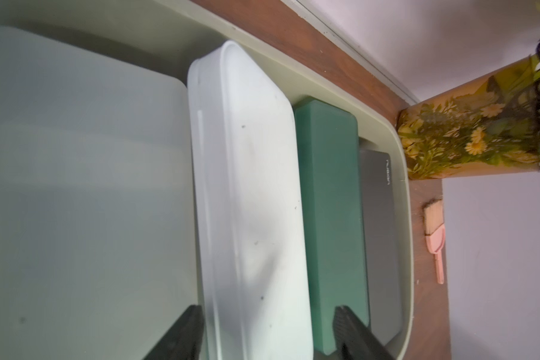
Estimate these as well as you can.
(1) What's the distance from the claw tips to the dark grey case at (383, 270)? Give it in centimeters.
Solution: 19.7 centimeters
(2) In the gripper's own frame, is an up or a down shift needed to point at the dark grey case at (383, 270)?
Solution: down
